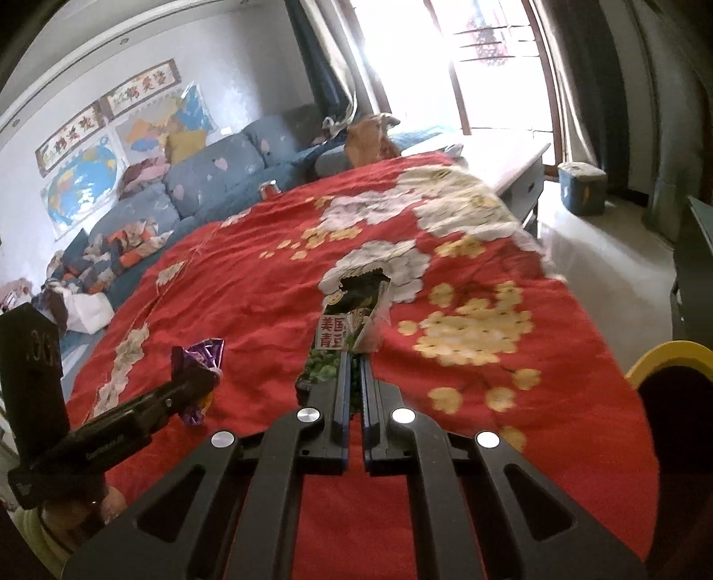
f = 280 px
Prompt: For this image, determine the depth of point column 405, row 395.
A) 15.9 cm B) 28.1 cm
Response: A

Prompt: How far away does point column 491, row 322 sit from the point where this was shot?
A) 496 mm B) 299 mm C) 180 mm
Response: C

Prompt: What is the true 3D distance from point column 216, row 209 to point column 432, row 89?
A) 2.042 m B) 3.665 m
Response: A

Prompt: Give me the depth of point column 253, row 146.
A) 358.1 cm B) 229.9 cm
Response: B

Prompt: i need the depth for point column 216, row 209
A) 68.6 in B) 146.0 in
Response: A

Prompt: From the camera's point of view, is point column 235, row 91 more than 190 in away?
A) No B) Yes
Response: A

